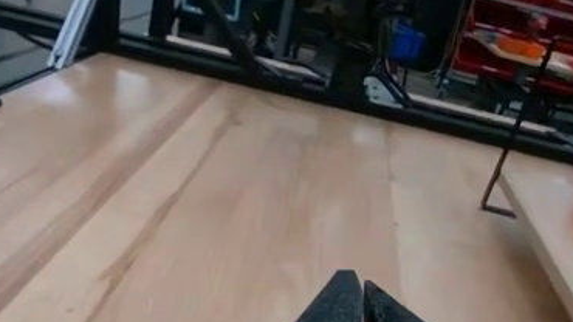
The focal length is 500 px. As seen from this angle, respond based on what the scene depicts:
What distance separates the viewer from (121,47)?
748mm

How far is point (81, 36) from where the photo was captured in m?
0.69

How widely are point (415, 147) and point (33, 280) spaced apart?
48.1 centimetres

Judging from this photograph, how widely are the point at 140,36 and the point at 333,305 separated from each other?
30.04 inches

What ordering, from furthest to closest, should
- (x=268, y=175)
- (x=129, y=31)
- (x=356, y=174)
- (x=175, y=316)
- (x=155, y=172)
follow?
(x=129, y=31) > (x=356, y=174) > (x=268, y=175) > (x=155, y=172) > (x=175, y=316)

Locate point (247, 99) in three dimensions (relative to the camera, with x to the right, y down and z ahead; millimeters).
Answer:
(-52, -80, 680)

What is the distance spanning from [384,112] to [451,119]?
99 mm

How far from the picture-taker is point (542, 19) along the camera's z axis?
11.628 ft

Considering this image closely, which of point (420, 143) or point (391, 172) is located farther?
point (420, 143)

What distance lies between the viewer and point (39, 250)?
323 millimetres

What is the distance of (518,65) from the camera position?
10.091 ft

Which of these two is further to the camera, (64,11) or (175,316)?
(64,11)

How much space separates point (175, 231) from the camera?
0.37 meters

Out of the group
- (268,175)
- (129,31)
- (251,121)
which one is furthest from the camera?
(129,31)

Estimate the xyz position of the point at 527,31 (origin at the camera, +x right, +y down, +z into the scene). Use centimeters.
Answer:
(166.0, -88.7, 347.2)

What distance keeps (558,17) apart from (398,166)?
3617mm

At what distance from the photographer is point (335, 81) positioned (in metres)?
0.72

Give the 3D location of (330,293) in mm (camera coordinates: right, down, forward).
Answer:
(8, 24, 90)

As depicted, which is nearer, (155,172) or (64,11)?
(155,172)

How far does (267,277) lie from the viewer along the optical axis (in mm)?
343

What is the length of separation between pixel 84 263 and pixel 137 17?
54.0 centimetres

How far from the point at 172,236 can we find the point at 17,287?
107mm

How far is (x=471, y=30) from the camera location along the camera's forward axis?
3417 millimetres
